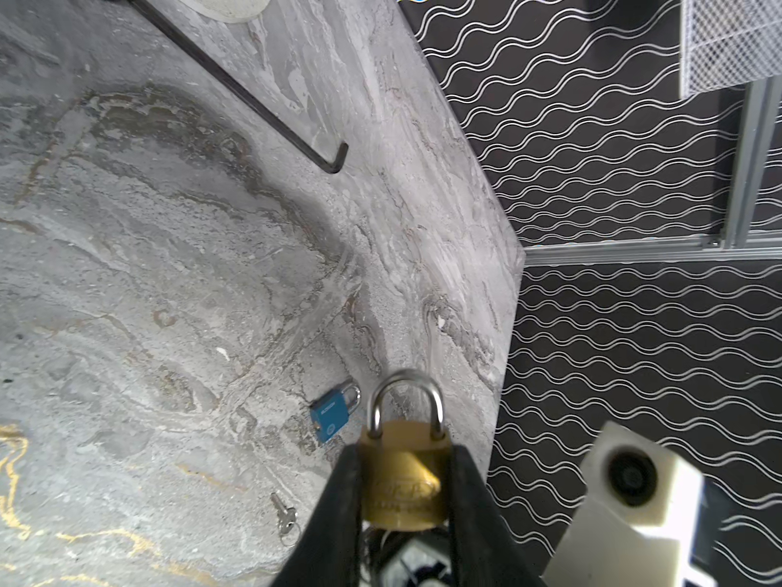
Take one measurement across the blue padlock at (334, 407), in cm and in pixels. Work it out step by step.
True size ≈ 6.6 cm
Edges: (314, 427), (358, 386)
Size in pixels = √((358 - 314)² + (427 - 386)²) = 60 px
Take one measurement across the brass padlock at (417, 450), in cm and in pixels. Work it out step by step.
True size ≈ 2.3 cm
Edges: (360, 450), (451, 450)
Size in pixels = 451 - 360 = 91 px
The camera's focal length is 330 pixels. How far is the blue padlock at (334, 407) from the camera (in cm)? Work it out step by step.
Depth = focal length × true size / size in pixels = 330 × 6.6 / 60 = 36.3 cm
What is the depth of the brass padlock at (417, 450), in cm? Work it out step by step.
Depth = focal length × true size / size in pixels = 330 × 2.3 / 91 = 8.3 cm
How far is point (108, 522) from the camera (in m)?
0.214
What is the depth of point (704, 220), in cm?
64.0
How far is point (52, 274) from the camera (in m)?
0.195
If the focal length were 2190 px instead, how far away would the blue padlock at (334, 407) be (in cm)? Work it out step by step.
Depth = focal length × true size / size in pixels = 2190 × 6.6 / 60 = 240.9 cm
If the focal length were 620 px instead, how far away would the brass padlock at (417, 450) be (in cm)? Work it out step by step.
Depth = focal length × true size / size in pixels = 620 × 2.3 / 91 = 15.7 cm
